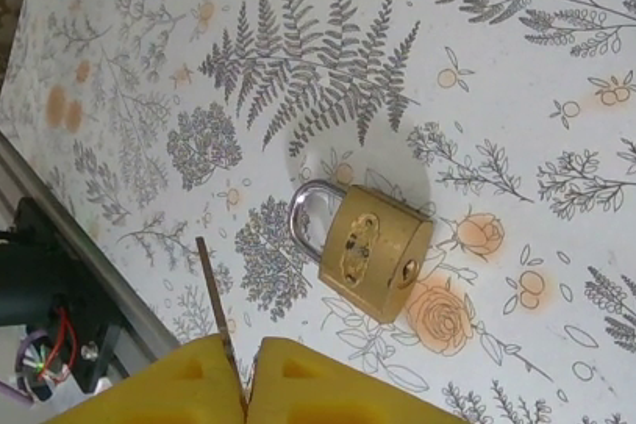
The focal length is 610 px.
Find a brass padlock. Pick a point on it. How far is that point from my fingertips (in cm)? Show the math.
Where the fingertips would meet: pixel (245, 371), depth ≈ 9.3 cm
Brass padlock: pixel (377, 244), depth ≈ 25.4 cm
Ahead = object depth - fingertip depth = 25.4 - 9.3 = 16.1 cm
Right of the fingertips ≈ 5.7 cm
Down from the fingertips ≈ 0.8 cm
Distance = √(ahead² + right² + down²) = √(16.1² + 5.7² + 0.8²) = 17.1 cm
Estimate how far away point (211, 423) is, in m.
0.068
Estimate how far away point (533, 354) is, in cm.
21.9
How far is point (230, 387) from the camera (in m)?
0.076
